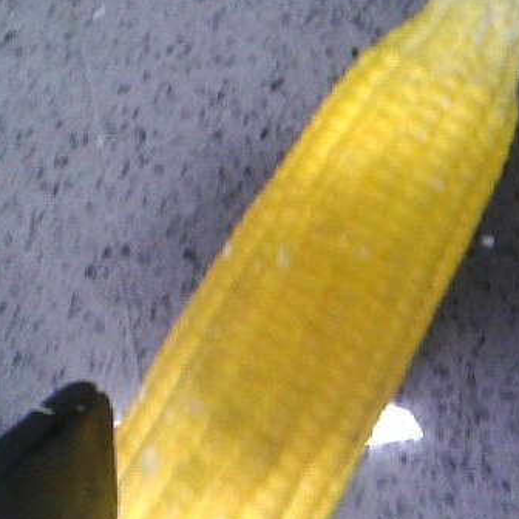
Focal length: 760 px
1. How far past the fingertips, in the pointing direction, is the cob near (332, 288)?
0.039 m
